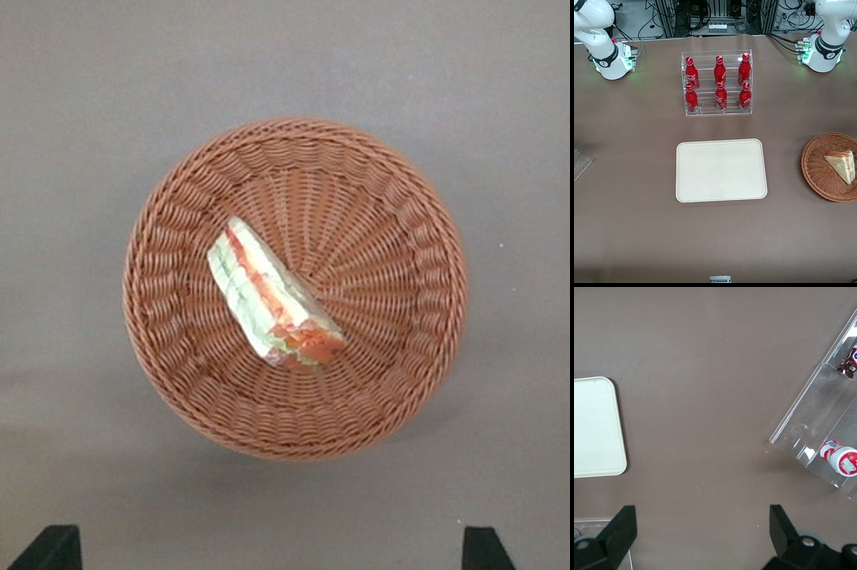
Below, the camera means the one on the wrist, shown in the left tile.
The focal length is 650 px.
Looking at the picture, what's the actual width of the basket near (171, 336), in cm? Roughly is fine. 29cm
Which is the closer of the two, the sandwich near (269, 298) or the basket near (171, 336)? the sandwich
